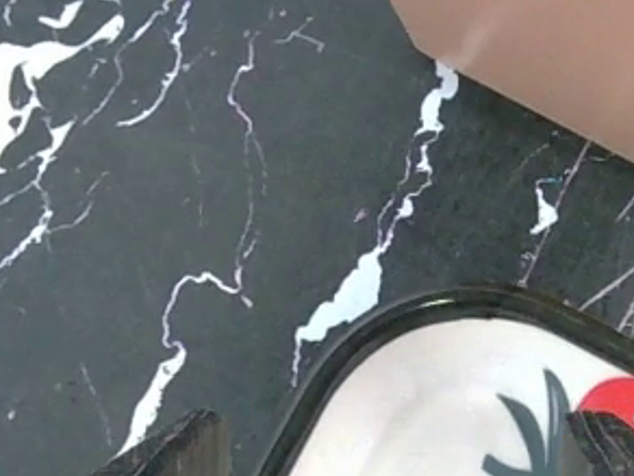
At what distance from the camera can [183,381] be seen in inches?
9.73

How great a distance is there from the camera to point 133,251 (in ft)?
0.861

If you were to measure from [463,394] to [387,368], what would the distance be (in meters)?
0.019

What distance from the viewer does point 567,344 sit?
0.662 feet

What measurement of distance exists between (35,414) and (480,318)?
12.5 cm

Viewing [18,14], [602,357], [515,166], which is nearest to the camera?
[602,357]

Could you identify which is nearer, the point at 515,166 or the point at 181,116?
the point at 515,166

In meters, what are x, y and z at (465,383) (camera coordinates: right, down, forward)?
(0.035, 0.034, 0.215)

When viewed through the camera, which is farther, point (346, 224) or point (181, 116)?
point (181, 116)

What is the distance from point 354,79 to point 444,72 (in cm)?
2.4

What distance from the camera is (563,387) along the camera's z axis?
0.671ft

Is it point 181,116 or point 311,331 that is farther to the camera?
point 181,116

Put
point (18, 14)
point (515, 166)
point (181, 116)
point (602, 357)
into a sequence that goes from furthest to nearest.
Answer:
point (18, 14) → point (181, 116) → point (515, 166) → point (602, 357)

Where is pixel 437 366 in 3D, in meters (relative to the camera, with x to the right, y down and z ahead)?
(0.028, 0.030, 0.216)

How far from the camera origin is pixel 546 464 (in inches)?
8.14

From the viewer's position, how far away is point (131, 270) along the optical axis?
0.261 meters

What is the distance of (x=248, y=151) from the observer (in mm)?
259

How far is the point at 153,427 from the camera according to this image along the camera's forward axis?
0.247m

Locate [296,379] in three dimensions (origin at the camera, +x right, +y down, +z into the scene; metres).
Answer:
(-0.005, 0.036, 0.237)

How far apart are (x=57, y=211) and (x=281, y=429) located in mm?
92

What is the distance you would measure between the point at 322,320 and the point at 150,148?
0.071 m

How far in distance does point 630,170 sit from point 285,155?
90 millimetres

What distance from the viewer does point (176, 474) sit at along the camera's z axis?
0.391ft
